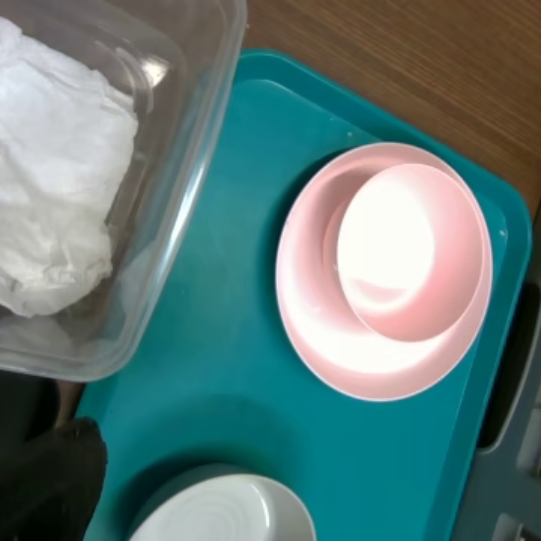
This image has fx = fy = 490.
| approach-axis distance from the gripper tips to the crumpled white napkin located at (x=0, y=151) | 16.2 cm |
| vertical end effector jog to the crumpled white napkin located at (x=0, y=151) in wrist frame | up 2.2 cm |
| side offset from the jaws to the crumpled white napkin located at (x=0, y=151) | left 16.2 cm |
